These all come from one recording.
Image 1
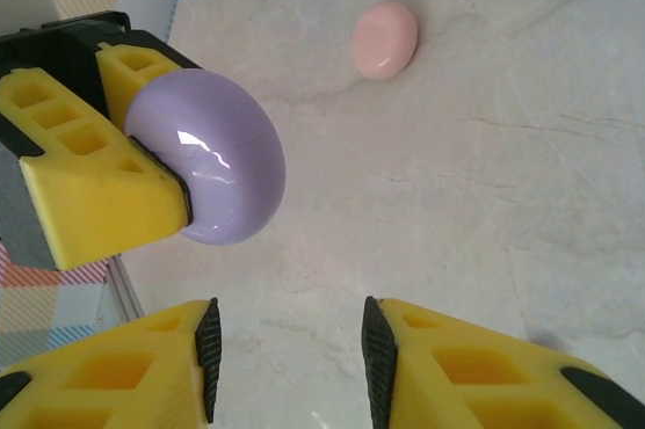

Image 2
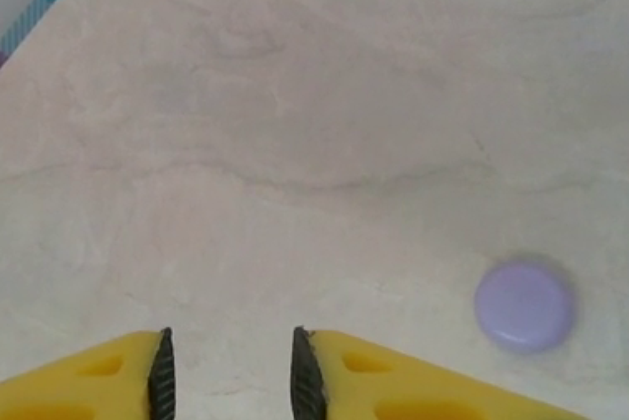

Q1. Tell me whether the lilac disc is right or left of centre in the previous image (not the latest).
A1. left

